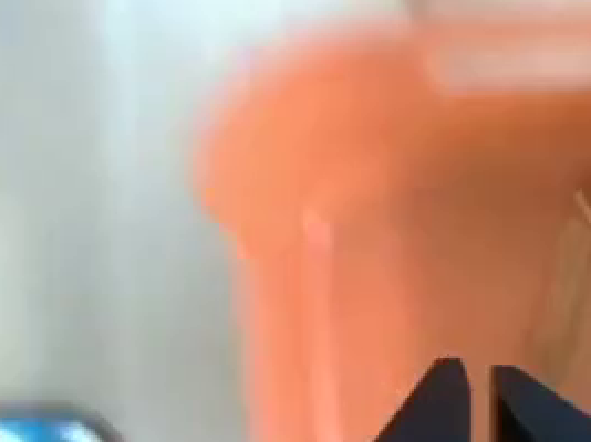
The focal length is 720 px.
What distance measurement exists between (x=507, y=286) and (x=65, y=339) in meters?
0.129

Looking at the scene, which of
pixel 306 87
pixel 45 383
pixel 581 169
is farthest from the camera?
pixel 45 383

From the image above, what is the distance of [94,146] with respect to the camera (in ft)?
0.737

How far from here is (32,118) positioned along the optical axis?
0.227 m

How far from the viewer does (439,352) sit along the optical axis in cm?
20.1

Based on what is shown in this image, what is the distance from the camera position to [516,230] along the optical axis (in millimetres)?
201

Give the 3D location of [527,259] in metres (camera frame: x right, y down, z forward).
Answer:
(0.068, 0.011, 0.201)

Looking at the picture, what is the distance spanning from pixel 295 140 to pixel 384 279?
50 millimetres

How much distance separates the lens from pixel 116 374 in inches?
8.52

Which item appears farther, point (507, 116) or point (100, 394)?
point (100, 394)

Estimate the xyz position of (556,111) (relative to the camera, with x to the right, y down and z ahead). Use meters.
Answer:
(0.068, -0.029, 0.180)

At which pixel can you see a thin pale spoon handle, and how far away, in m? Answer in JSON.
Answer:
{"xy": [581, 255], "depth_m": 0.199}

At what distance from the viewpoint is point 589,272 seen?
0.649 feet

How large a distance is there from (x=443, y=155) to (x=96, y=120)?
0.336ft

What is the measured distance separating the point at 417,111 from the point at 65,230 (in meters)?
0.109

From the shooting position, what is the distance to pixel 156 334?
216 millimetres

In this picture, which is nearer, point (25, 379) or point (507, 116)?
point (507, 116)

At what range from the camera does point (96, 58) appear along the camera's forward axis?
22.7cm
